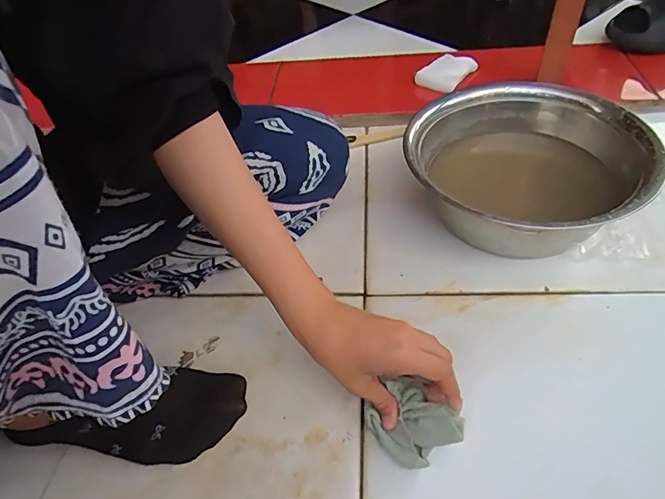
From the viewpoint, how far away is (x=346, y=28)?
102.2cm

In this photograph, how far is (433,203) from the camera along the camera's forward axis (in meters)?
0.577

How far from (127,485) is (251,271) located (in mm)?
214

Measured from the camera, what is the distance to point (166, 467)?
392 millimetres

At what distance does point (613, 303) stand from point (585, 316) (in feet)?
0.111

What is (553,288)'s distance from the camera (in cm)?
48.7

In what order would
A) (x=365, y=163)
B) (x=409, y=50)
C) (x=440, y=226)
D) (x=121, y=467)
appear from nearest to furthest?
(x=121, y=467)
(x=440, y=226)
(x=365, y=163)
(x=409, y=50)

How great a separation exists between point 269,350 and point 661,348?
382mm

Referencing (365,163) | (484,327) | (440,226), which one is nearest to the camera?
(484,327)

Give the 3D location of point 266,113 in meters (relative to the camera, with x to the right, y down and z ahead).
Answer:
(-0.071, -0.147, 0.493)

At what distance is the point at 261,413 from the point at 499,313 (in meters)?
0.262

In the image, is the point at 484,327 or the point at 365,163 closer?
the point at 484,327

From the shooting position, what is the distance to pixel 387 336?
365mm

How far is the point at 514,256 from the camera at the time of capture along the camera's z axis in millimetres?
518

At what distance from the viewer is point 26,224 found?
142mm

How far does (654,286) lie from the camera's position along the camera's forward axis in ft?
1.560

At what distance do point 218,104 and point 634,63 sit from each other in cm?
71.1

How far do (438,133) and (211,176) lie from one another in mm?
301

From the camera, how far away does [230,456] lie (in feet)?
1.302

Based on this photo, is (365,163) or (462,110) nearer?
(462,110)

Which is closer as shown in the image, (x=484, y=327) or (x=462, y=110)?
(x=484, y=327)

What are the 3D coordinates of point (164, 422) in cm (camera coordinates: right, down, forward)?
(-14.6, 15.1, 40.0)

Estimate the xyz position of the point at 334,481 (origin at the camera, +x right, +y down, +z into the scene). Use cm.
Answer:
(0.1, 19.3, 37.9)
